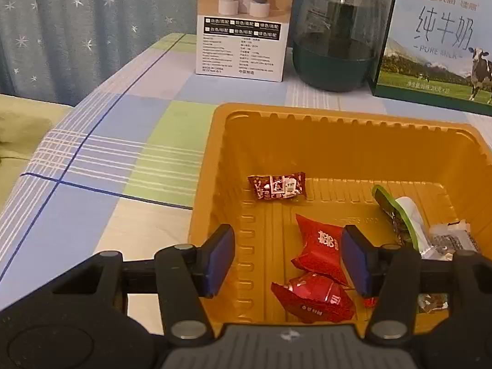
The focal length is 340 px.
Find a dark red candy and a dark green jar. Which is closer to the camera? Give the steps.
Dark red candy: pixel (312, 295), depth ≈ 19.2 cm
Dark green jar: pixel (337, 30), depth ≈ 45.7 cm
Compare the depths: 19.2 < 45.7
Closer to the camera: dark red candy
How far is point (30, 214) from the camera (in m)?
0.255
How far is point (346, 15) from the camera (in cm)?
44.5
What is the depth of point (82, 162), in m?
0.320
